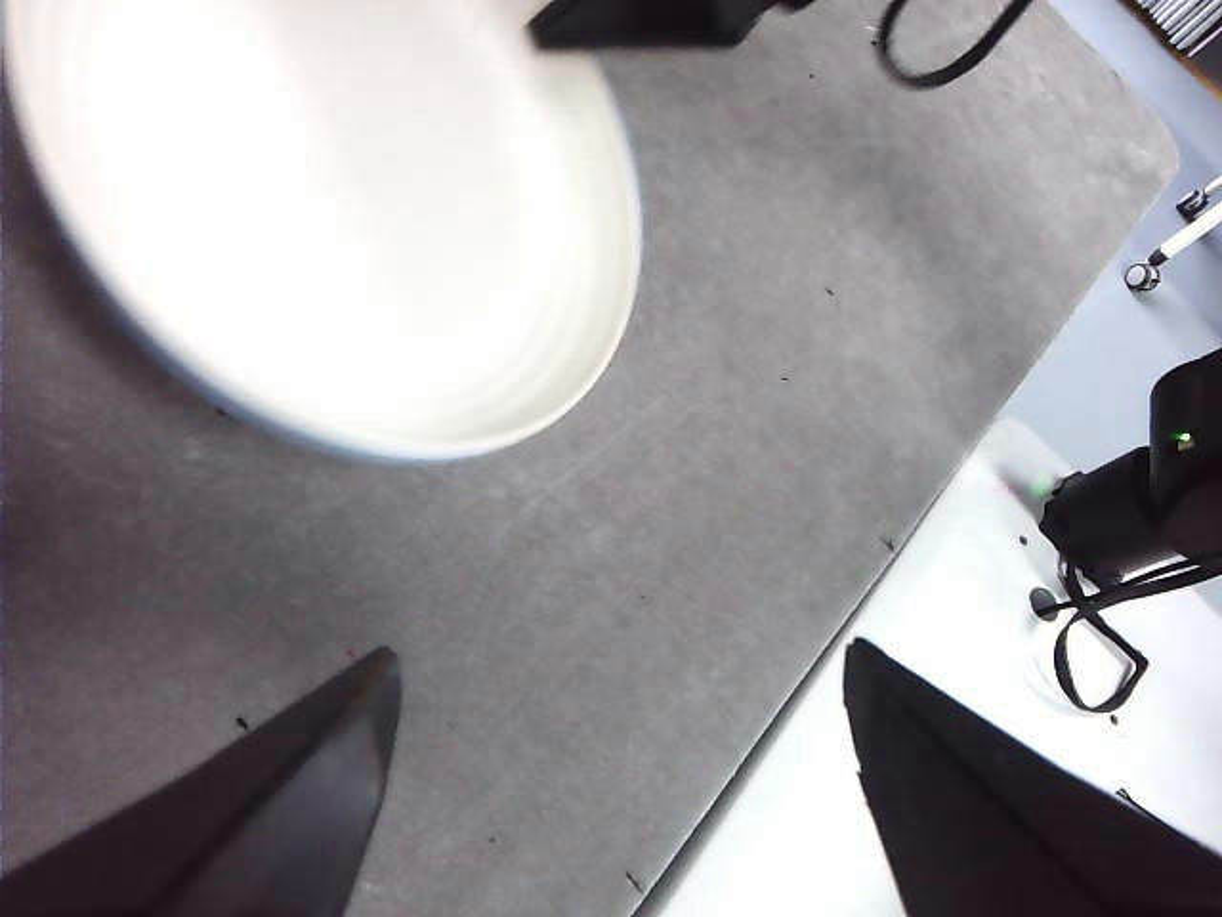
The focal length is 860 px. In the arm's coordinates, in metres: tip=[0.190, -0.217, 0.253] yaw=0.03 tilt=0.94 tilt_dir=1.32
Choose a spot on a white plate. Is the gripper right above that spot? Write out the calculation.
White plate: pixel (363, 209)
Going straight down, the gripper lands at: (401, 852)
Gap right in the picture ≈ -0.050 m
Gap up in the picture ≈ 0.186 m
Picture right, in the arm's axes = (cos(yaw), sin(yaw)) = (cos(0.03), sin(0.03)) = (1.000, 0.030)
Picture up, in the arm's axes = (-sin(yaw), cos(yaw)) = (-0.030, 1.000)
Move = gap right × picture right + gap up × picture up = -0.050 × (1.000, 0.030) + 0.186 × (-0.030, 1.000) = (-0.056, 0.184) m
Goal = tip + move = (0.190, -0.217) + (-0.056, 0.184) = (0.134, -0.033) m
Distance to move = √((-0.056)² + 0.184²) = 0.192 m
Lined up (within 0.02 m)? 0.192 ≥ 0.02, so no
